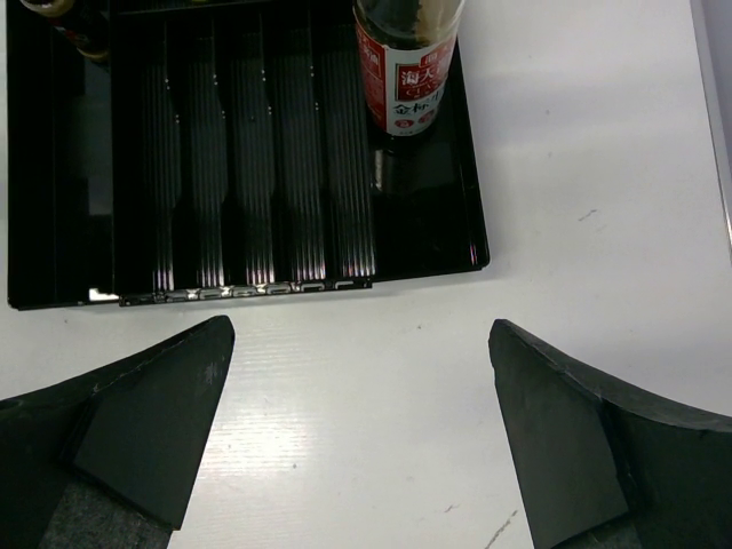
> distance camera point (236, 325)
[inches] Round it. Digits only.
16
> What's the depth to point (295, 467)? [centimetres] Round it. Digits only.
39
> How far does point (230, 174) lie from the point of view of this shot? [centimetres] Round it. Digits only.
41
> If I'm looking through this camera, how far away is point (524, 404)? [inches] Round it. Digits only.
4
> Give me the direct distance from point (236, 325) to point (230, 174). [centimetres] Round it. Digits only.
14
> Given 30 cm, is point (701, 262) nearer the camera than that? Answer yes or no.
No.
